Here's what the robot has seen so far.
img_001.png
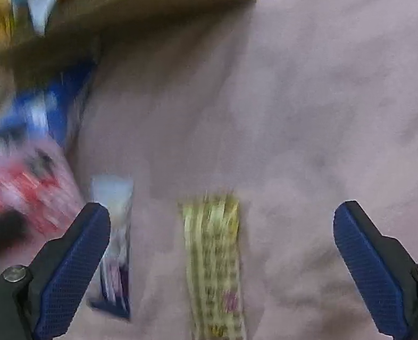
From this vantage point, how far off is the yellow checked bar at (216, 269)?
About 16.7 cm
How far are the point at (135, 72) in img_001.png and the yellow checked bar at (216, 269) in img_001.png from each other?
About 14.0 cm
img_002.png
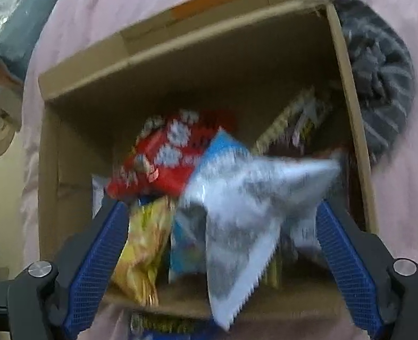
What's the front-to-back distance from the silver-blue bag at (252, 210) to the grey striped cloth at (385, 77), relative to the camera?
About 7.0 cm
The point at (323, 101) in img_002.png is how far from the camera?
About 24.9 cm
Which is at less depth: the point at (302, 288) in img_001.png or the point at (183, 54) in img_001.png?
The point at (302, 288) in img_001.png
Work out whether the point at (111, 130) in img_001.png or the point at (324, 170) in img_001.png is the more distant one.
The point at (111, 130) in img_001.png
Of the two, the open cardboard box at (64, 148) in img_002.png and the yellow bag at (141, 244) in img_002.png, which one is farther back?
The open cardboard box
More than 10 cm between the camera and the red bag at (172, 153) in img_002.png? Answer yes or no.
Yes
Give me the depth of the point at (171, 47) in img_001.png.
About 20.5 cm
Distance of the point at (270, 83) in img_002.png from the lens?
About 28.7 cm
